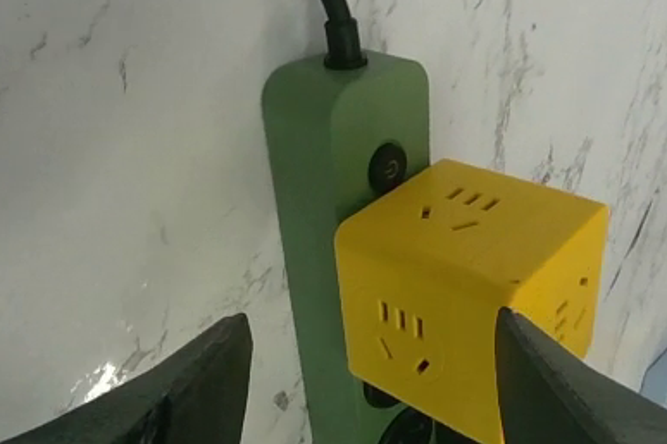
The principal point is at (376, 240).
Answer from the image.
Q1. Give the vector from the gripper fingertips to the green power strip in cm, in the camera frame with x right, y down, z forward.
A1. (-0.7, -5.0, 4.4)

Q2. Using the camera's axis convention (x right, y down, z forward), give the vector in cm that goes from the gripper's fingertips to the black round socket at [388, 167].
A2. (0.5, -4.1, 6.1)

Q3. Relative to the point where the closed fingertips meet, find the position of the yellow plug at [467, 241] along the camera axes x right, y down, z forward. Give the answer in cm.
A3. (2.7, -1.8, 3.7)

